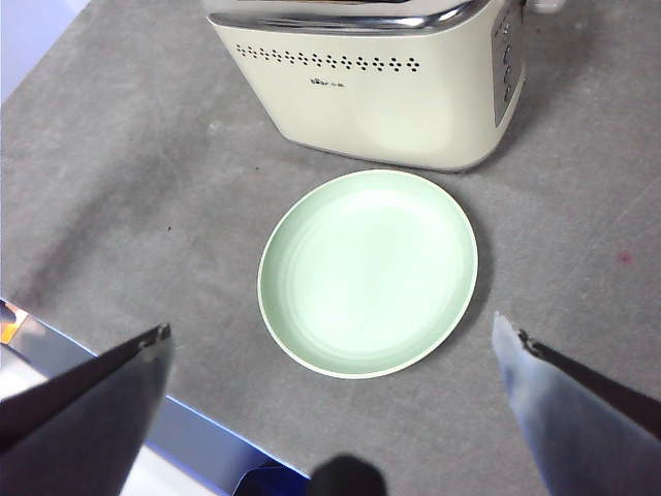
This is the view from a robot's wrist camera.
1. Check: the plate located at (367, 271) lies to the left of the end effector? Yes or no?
no
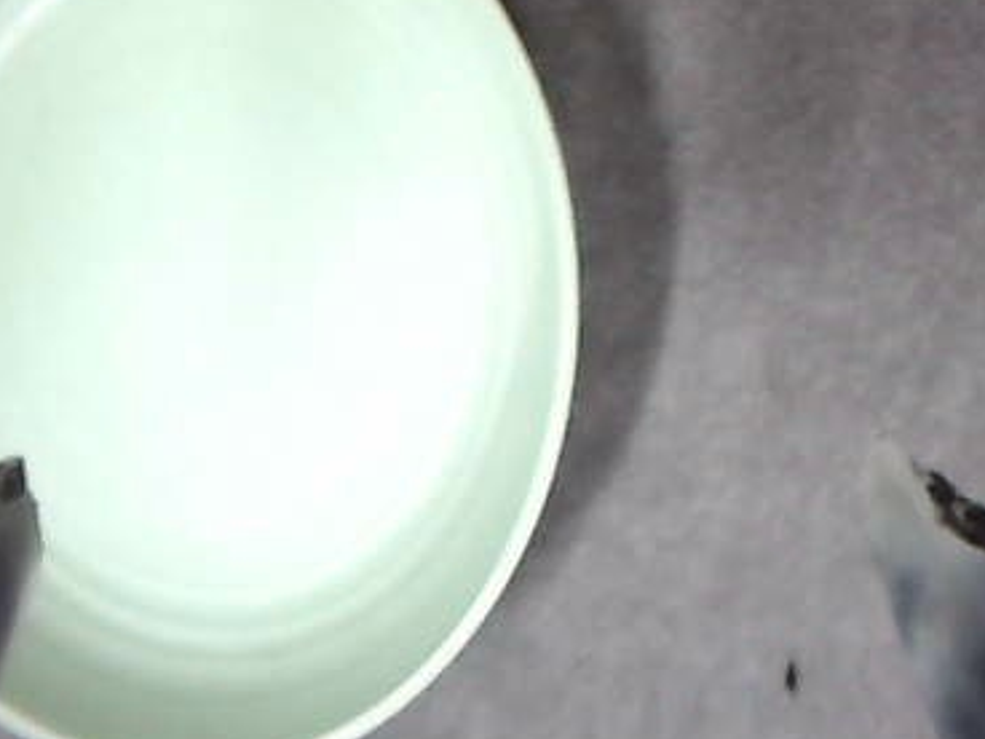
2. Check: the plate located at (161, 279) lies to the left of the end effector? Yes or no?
yes
